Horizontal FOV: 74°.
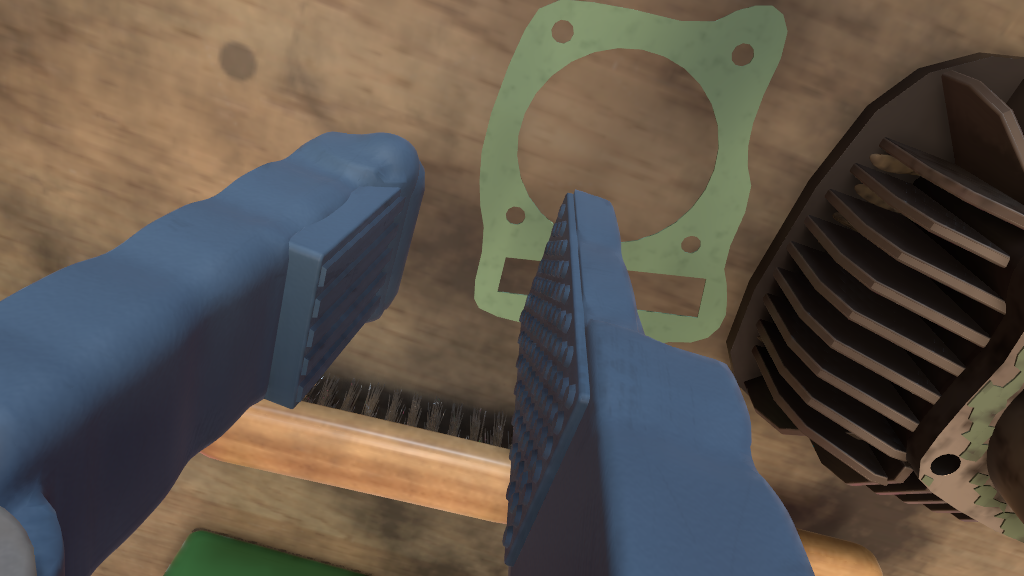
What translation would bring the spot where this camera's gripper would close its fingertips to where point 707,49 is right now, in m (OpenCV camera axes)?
(0.054, -0.065, 0.064)

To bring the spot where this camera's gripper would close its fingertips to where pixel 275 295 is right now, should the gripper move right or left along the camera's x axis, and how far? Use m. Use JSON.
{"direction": "left", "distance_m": 0.038}

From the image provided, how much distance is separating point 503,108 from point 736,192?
82 millimetres

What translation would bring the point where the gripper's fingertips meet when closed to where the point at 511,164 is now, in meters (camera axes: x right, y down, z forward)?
(-0.006, -0.034, 0.084)

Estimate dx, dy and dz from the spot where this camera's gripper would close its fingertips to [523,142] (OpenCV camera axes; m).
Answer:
(-0.002, -0.041, 0.081)

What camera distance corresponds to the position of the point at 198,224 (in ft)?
0.279

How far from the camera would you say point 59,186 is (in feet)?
0.789

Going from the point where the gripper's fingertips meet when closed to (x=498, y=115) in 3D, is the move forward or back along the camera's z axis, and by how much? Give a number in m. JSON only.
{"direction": "forward", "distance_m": 0.076}

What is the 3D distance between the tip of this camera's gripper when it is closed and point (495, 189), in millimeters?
93

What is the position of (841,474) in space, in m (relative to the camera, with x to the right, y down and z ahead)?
(0.107, 0.061, 0.223)

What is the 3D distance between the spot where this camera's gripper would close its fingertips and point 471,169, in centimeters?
9.4

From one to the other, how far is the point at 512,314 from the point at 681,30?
11.3 centimetres

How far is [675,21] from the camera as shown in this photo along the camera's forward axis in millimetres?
205

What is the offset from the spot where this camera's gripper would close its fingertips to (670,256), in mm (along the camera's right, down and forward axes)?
(50, -4, 97)

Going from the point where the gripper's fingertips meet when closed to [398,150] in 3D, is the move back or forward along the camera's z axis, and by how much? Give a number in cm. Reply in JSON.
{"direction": "back", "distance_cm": 2.6}

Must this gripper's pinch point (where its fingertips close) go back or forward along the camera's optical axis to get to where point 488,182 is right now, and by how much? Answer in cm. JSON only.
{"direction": "forward", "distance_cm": 8.7}

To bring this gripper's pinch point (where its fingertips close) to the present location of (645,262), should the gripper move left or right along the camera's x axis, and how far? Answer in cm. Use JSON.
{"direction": "right", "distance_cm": 4.2}

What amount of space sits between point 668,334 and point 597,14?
117 mm

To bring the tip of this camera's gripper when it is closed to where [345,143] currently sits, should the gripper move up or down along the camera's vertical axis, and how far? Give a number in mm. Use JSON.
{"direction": "up", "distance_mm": 18}

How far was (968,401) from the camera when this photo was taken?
0.179 meters
